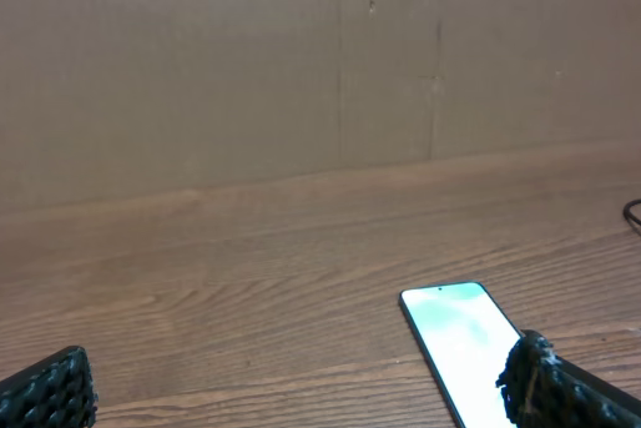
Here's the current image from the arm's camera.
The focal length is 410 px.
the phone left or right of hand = right
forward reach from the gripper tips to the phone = 0.177 metres
